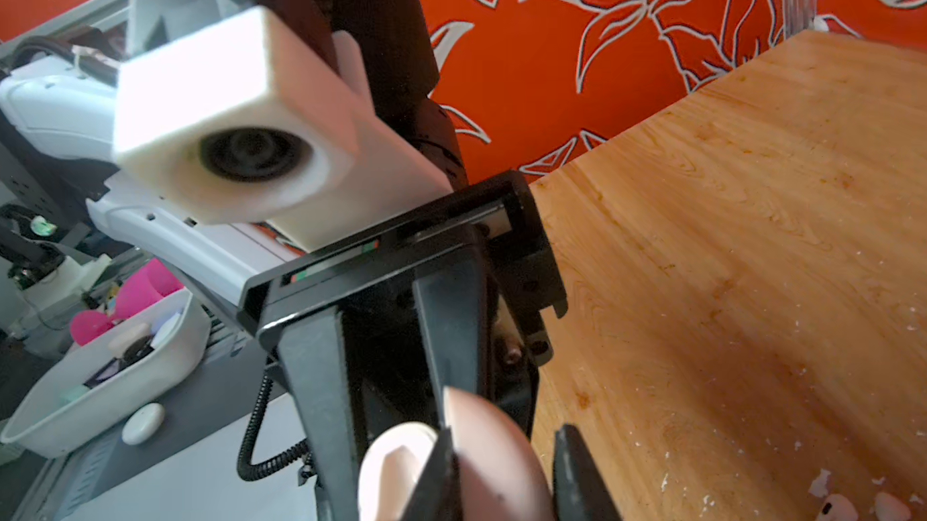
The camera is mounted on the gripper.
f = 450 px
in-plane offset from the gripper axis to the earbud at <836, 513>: 202 mm right, then 204 mm down
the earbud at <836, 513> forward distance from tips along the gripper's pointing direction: 108 mm
